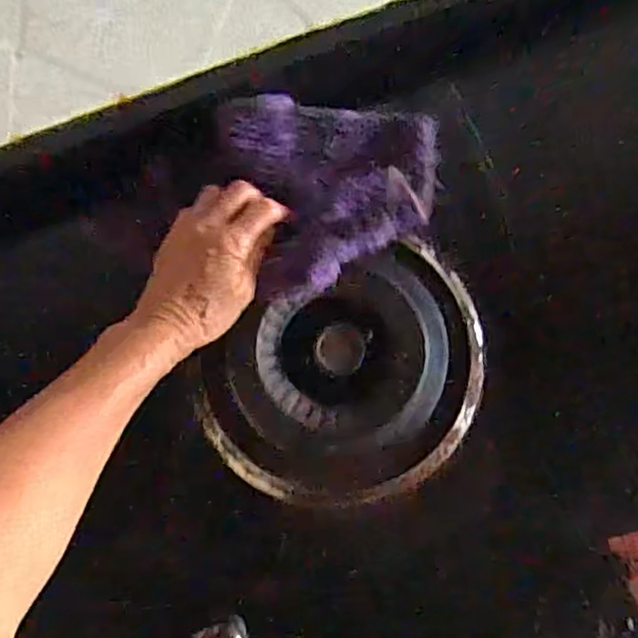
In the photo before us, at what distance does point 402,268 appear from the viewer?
482mm

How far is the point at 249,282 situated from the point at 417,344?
0.423 ft

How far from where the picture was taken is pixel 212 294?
439mm

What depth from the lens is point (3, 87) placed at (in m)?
0.43

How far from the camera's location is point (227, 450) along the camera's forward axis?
0.48m

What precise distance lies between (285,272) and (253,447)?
0.13 meters

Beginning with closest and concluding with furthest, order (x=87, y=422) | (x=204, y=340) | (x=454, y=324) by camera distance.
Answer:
(x=87, y=422) < (x=204, y=340) < (x=454, y=324)

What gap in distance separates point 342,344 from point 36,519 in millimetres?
235

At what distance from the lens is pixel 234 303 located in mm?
449

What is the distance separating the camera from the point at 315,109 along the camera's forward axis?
1.661 feet

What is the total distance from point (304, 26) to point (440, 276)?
0.700 ft

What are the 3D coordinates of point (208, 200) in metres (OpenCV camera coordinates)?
(-0.080, -0.085, 0.468)

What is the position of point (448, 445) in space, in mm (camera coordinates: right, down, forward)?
(97, 94, 482)

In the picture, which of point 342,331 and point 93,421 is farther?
point 342,331

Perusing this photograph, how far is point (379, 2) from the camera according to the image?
50.0 cm

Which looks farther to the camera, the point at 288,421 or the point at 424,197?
the point at 424,197

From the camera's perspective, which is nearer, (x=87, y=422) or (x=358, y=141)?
(x=87, y=422)

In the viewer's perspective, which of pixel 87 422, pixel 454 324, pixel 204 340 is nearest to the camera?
pixel 87 422

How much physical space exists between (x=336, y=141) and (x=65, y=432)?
30.0 centimetres

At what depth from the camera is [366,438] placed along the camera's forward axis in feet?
1.54

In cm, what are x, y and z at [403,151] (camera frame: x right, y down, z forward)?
(6.8, -13.4, 52.1)

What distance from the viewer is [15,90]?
43.3cm

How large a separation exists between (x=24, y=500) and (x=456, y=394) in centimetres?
30.1
